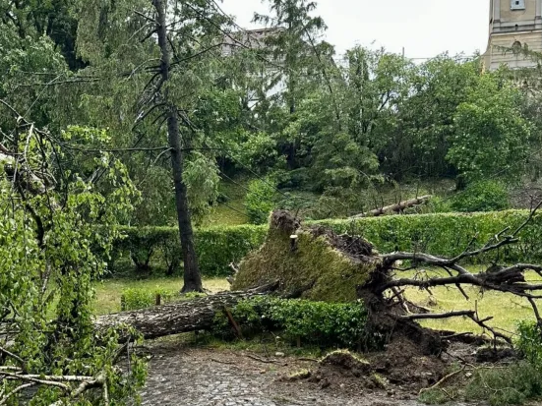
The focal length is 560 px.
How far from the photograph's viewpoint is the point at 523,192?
27306 millimetres

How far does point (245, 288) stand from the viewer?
10821mm

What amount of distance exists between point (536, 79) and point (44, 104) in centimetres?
2508

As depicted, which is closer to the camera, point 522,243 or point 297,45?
point 522,243

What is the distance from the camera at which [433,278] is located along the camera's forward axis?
323 inches

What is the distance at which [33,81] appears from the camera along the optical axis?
13.2m

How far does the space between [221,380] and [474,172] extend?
2103 centimetres

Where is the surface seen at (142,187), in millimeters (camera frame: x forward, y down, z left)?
(13799, -387, 3178)

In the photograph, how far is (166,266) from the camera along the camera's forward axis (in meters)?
18.6

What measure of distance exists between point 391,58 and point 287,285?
70.2 feet

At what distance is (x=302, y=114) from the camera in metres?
30.1

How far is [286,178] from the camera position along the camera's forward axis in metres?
30.0

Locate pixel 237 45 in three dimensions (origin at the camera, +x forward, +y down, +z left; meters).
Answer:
(15.57, -4.37, 0.93)

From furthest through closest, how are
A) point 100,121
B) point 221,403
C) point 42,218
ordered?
point 100,121, point 221,403, point 42,218

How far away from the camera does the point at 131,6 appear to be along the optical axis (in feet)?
41.9

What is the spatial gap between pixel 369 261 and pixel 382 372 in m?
2.00

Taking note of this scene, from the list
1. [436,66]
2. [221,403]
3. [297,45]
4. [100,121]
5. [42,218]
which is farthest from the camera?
[436,66]

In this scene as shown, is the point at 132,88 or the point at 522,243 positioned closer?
the point at 132,88

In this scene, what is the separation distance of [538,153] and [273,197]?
12437 mm

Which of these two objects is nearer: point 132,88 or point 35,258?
point 35,258

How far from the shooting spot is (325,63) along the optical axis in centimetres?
2456

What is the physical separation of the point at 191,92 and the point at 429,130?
61.1 feet

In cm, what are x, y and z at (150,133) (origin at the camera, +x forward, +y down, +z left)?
(1449, -181, 310)
